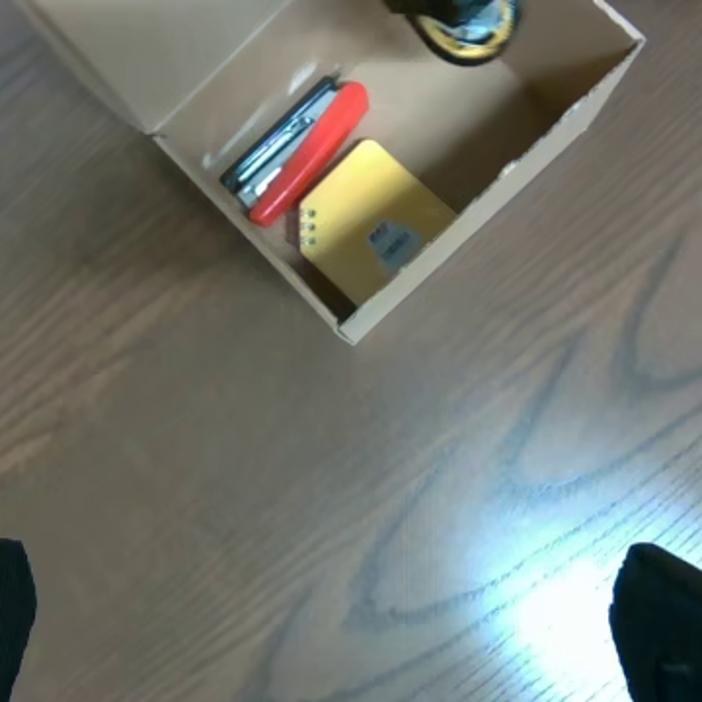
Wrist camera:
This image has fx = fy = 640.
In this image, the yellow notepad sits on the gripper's right.
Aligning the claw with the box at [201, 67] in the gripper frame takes 0.055 meters to the left and 0.061 meters up.
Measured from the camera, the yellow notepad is 0.379 meters away.
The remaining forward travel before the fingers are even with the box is 0.265 meters.
